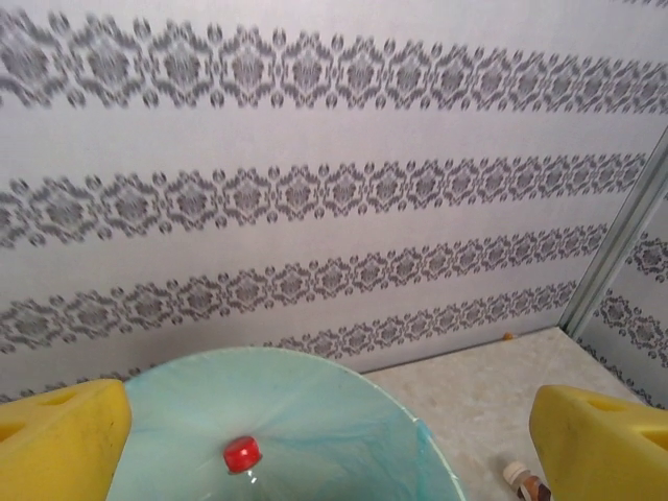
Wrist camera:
The physical width of the red cap at column 241, row 454 comes out to 3.0 cm.
